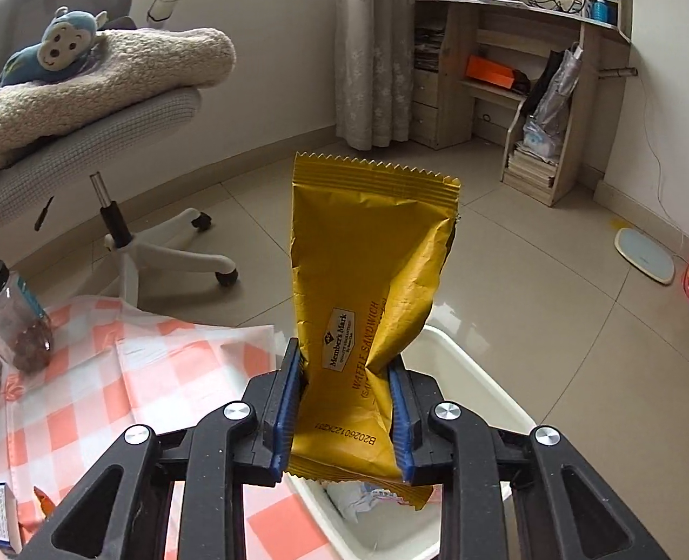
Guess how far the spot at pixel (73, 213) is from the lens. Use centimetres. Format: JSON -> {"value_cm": 96.4}
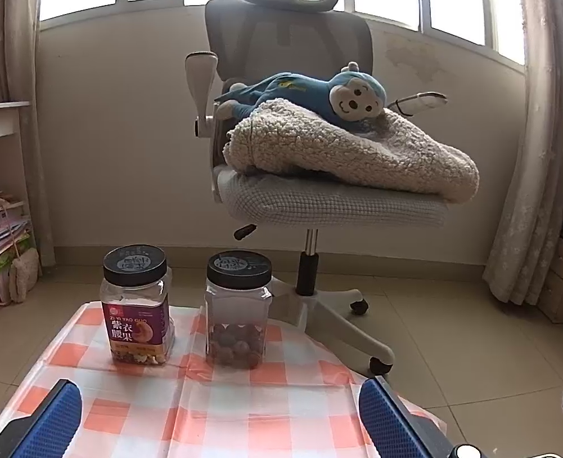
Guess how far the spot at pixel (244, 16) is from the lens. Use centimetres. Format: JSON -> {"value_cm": 91.6}
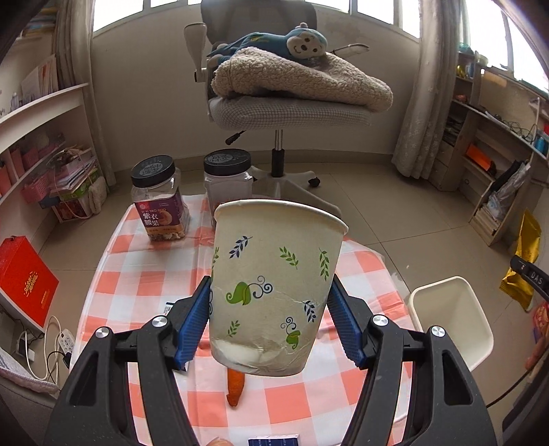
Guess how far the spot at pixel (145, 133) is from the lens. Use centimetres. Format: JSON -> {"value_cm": 104.0}
